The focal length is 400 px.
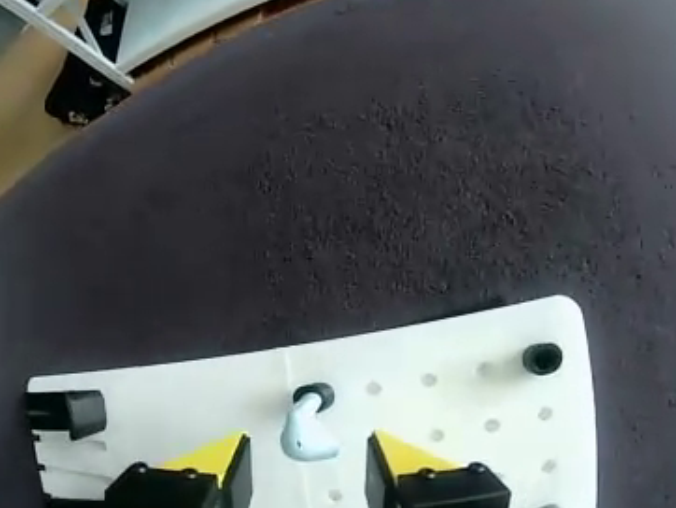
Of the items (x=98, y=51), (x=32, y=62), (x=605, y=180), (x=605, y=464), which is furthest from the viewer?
(x=32, y=62)

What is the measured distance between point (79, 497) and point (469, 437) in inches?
8.39

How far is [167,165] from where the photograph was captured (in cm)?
19.5

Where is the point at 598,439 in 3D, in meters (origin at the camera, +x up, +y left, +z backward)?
(-0.067, -0.100, -0.113)

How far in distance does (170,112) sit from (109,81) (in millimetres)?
1428

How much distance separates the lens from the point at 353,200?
0.161 meters

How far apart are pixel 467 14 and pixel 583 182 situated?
0.104 meters

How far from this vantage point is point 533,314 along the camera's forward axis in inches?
4.94

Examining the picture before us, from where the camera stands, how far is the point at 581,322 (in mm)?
121

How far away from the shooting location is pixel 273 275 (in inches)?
6.41

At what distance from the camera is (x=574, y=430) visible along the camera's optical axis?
112 mm

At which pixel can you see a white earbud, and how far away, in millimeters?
(309, 423), 109 millimeters

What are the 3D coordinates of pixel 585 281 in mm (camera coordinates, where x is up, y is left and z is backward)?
(-8, -94, -129)

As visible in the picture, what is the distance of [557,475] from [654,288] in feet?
0.269

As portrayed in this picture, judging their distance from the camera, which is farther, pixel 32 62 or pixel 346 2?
pixel 32 62

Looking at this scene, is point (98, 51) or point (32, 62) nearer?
point (98, 51)

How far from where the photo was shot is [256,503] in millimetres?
135

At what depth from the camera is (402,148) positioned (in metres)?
0.161
